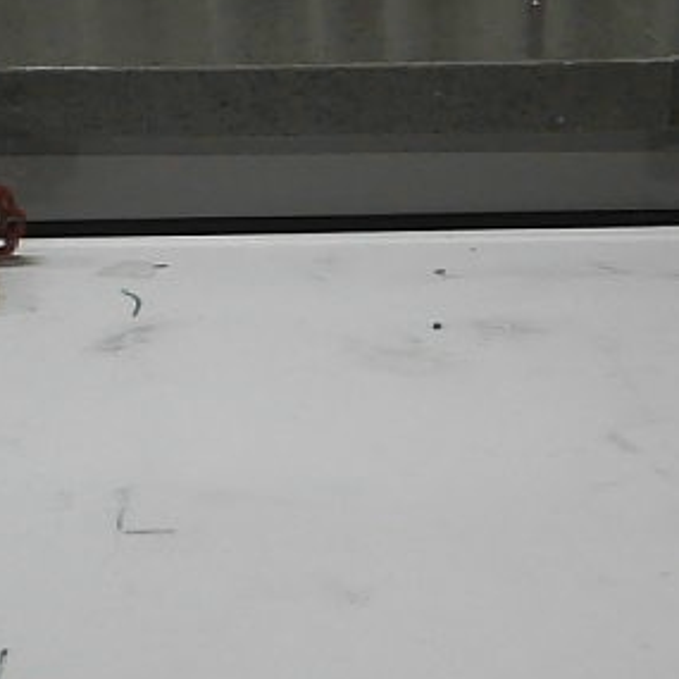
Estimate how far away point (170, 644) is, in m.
0.352
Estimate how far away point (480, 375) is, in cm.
50.6
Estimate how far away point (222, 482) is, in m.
0.433
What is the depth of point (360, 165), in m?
0.660
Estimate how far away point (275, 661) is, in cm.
34.5
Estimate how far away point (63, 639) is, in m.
0.354
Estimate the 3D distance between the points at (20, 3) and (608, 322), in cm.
99.9
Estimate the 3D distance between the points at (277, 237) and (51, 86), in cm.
14.4
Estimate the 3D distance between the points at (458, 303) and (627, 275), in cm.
9.3
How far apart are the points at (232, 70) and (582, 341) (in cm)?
24.0
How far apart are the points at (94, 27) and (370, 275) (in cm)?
76.4
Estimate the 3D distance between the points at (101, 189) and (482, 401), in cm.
28.3
